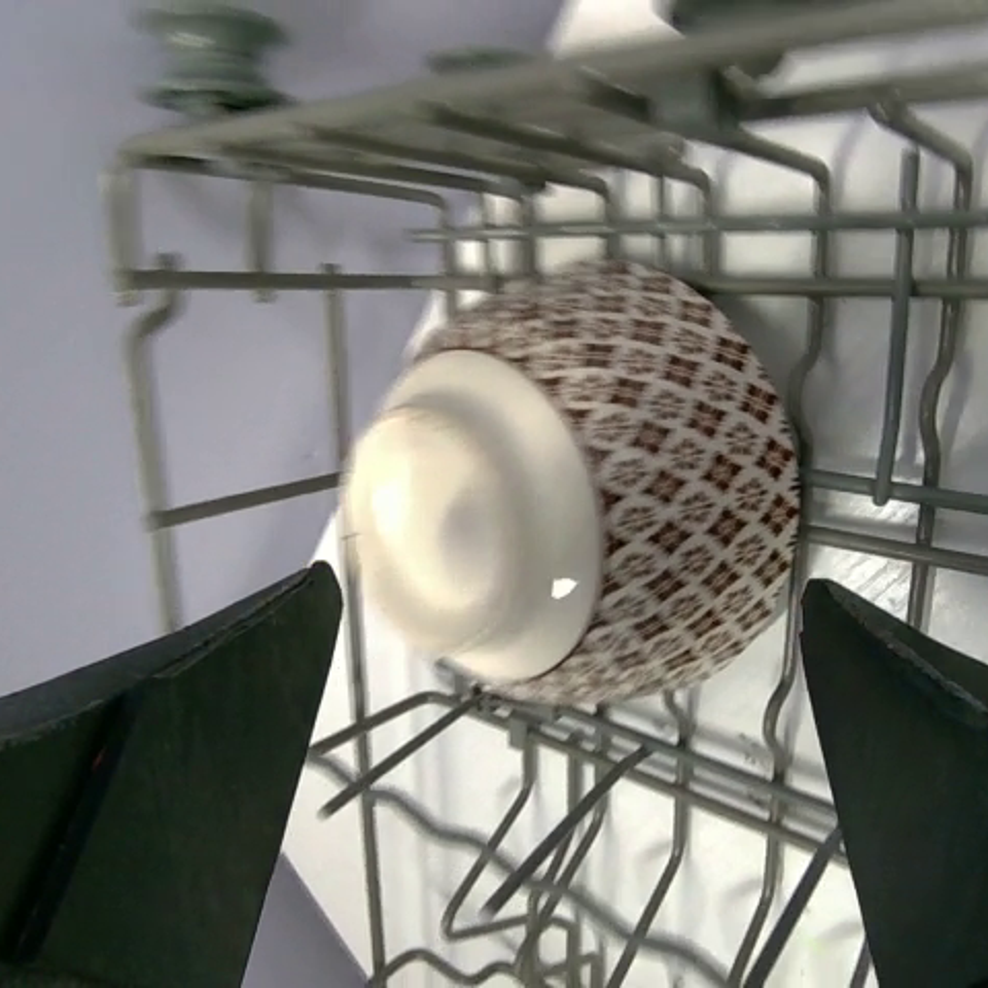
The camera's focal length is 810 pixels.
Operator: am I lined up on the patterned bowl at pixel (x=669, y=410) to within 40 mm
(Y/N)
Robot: Y.
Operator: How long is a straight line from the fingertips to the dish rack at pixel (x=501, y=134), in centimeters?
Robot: Something like 8.1 cm.
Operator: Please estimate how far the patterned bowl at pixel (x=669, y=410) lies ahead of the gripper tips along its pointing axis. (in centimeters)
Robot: 3.9 cm or so.
